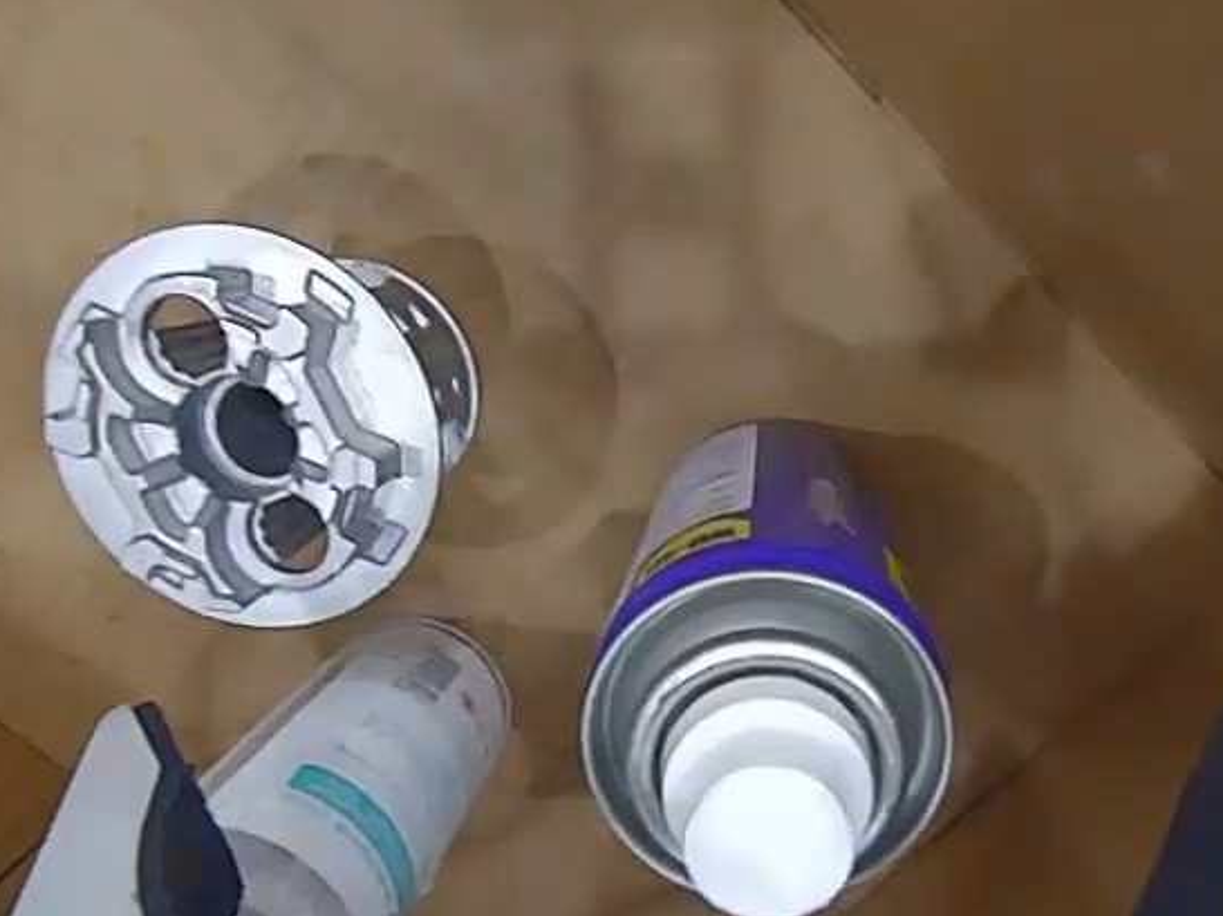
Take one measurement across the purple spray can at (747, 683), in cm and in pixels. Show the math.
Actual span ≈ 4.1 cm
Edges: (582, 760), (915, 605)
Apparent span = √((915 − 582)² + (760 − 605)²) = 367 px
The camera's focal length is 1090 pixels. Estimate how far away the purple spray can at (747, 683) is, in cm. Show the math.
Depth = focal length × actual span ÷ apparent span = 1090 × 4.1 ÷ 367 = 12.2 cm
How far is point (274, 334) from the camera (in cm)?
15.5
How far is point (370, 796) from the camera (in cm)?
17.0
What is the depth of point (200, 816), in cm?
10.4
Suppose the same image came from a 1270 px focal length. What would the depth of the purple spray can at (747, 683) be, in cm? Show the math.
Depth = focal length × actual span ÷ apparent span = 1270 × 4.1 ÷ 367 = 14.2 cm
